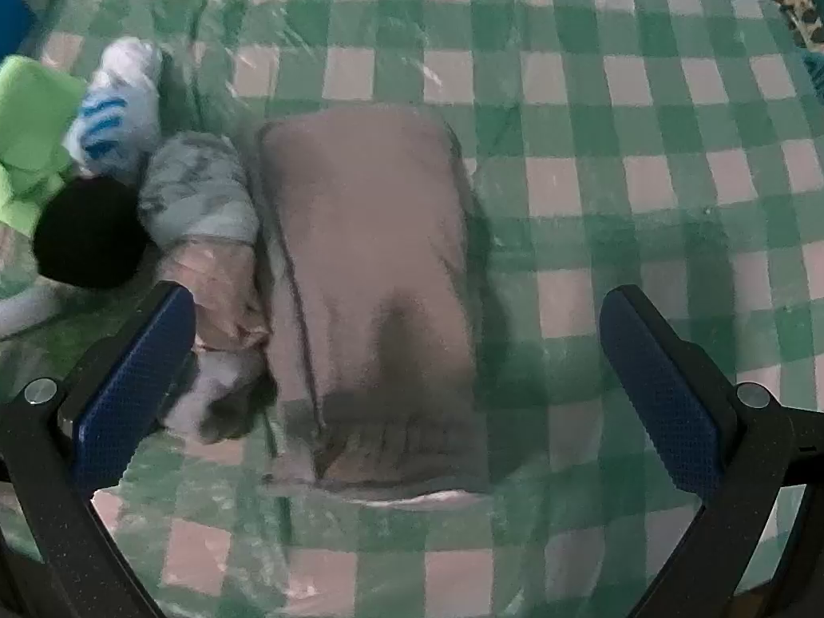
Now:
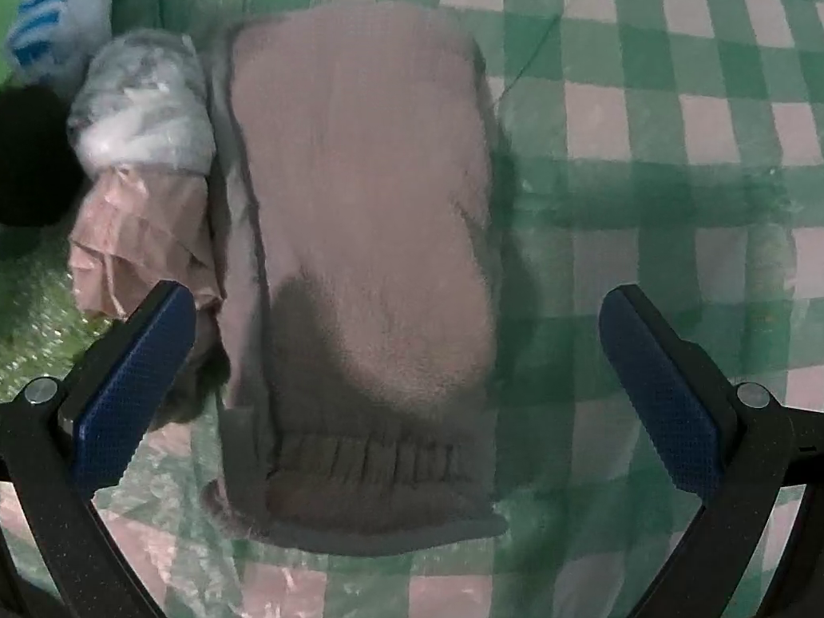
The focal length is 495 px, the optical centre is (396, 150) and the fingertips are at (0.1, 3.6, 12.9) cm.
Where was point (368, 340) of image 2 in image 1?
[381, 356]
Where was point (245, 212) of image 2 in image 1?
[284, 270]
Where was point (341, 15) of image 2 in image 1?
[346, 115]
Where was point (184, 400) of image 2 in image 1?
[235, 417]
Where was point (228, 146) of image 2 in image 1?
[268, 222]
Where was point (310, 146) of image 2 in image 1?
[329, 219]
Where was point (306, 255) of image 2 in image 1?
[331, 298]
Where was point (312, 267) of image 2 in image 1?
[337, 307]
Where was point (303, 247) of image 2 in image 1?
[329, 292]
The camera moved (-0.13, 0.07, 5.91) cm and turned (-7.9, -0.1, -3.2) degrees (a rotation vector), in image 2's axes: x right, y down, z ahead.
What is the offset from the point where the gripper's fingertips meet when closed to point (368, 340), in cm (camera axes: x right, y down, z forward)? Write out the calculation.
In image 1: (381, 356)
Lens distortion: too large to triangulate
Depth by eye ≈ 12.9 cm
Right of the camera ≈ -0.8 cm
Down from the camera ≈ 5.2 cm
From the fingertips = (right, down, depth) - fingertips = (-0.8, 5.2, 12.9) - (0.1, 3.6, 12.9) = (-0.9, 1.6, 0.0) cm
Is that point where the fingertips would close? maybe
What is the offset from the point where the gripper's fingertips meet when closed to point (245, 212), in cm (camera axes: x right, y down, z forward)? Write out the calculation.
In image 1: (284, 270)
Lens distortion: small
With the camera's turn undone = (284, 270) rotated by (7.9, 0.1, 3.2) degrees = (283, 193)
Shift in x = 283 - 245 = 38 px
Pixels from centre = 283 - 396 = -113 px
Depth = (focal length · move right - pixels from centre · move ahead) / shift = (495 · (-0.13) - (-113) · 5.91) / 38 = (-64.35 - (-667.83)) / 38 = 603.48 / 38 = 15.9 cm
Right of the camera ≈ -5.1 cm
Down from the camera ≈ 2.1 cm
From the fingertips = (right, down, depth) - fingertips = (-5.1, 2.1, 15.9) - (0.1, 3.6, 12.9) = (-5.2, -1.5, 3.0) cm
Is that point where the fingertips would close? no
